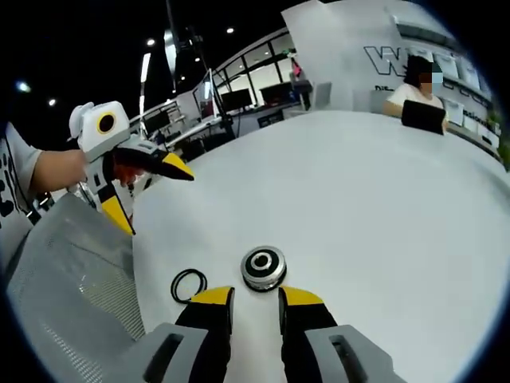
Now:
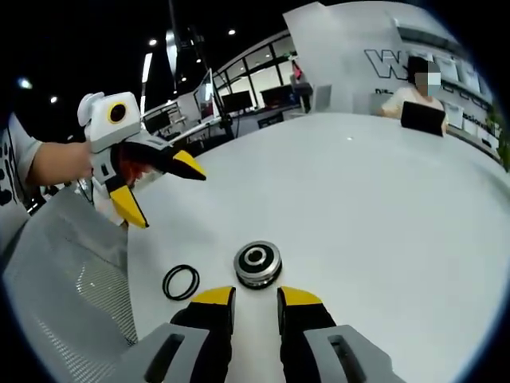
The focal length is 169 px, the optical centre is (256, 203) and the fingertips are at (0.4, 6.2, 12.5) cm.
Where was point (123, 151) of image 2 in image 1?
[116, 156]
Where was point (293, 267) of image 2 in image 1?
[297, 270]
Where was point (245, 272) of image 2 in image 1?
[251, 276]
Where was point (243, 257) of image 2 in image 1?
[249, 262]
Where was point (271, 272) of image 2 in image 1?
[276, 277]
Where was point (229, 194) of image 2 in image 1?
[232, 197]
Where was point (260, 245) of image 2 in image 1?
[265, 250]
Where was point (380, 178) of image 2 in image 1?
[381, 179]
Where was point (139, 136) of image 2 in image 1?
[129, 142]
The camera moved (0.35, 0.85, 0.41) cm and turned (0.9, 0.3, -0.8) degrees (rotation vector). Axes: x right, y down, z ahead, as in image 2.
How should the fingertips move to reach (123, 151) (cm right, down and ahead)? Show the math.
In image 1: (116, 156)
Lens distortion: too large to triangulate
Depth: about 17.2 cm
Right of the camera: about -18.6 cm
Down from the camera: about -7.3 cm
From the fingertips = (right, down, depth) - fingertips = (-18.6, -7.3, 17.2) - (0.4, 6.2, 12.5) = (-19.0, -13.5, 4.7) cm
Between the fingers? no
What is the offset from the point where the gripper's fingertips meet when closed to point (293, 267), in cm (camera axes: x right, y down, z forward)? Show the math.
In image 1: (297, 270)
Lens distortion: small
With the camera's turn undone = (297, 270) rotated by (-0.9, -0.3, 0.8) degrees = (295, 274)
Disparity in y = 274 - 267 = 7 px, too small to triangulate
Depth: about 14.4 cm
Right of the camera: about 3.4 cm
Down from the camera: about 5.9 cm
From the fingertips = (right, down, depth) - fingertips = (3.4, 5.9, 14.4) - (0.4, 6.2, 12.5) = (3.0, -0.3, 1.9) cm
Between the fingers? no
